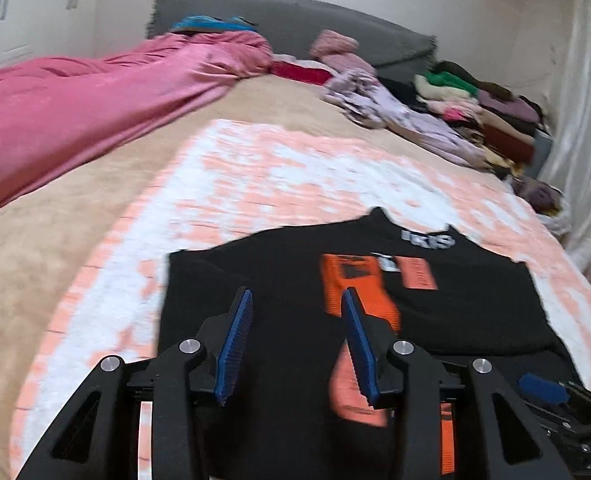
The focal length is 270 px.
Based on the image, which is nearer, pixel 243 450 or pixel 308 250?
pixel 243 450

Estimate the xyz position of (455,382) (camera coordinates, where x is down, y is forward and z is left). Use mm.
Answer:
(42, 62, -47)

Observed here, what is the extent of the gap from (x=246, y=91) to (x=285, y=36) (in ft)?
3.342

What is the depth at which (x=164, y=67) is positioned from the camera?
0.520m

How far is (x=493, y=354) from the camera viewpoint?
200 mm

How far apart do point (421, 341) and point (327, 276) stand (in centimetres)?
10.0

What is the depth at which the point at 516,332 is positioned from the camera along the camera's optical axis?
0.220 m

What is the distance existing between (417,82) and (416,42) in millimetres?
333

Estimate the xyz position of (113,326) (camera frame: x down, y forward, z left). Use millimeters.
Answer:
(69, 170, 141)

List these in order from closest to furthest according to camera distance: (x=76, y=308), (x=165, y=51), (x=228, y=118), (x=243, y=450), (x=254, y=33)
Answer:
(x=243, y=450)
(x=76, y=308)
(x=228, y=118)
(x=165, y=51)
(x=254, y=33)

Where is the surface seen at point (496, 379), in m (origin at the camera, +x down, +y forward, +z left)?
(0.041, 0.055, -0.058)

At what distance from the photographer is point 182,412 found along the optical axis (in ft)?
0.166

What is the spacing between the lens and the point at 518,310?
256mm

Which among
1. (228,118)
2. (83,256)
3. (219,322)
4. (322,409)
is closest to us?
(219,322)

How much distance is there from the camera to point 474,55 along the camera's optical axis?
1525mm

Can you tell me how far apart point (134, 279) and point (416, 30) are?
2373mm

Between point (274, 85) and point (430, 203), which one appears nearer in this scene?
point (430, 203)

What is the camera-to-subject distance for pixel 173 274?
0.208m

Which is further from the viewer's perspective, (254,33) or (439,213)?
(254,33)

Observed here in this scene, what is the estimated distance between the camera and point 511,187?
1.280 metres

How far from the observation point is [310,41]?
1505 millimetres

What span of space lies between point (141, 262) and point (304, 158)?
1.098 ft

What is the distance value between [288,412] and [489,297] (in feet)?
0.887
